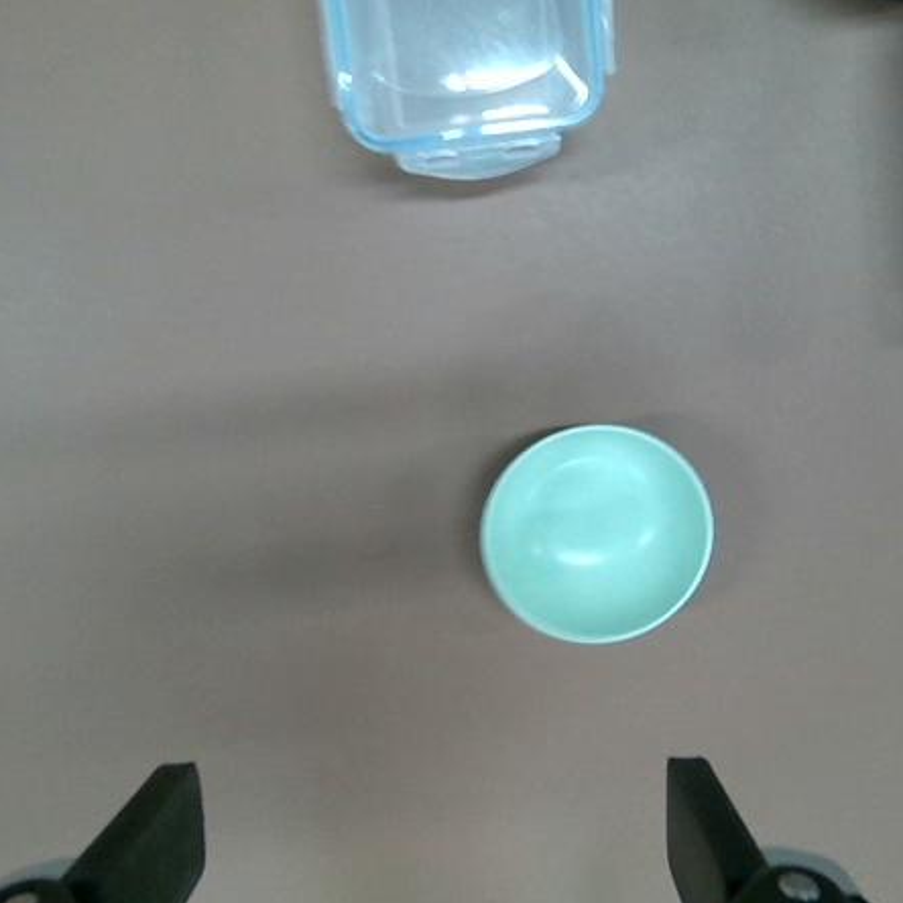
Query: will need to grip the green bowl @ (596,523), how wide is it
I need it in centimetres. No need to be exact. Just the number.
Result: 14
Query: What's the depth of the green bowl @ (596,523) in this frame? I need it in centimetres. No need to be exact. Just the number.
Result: 51
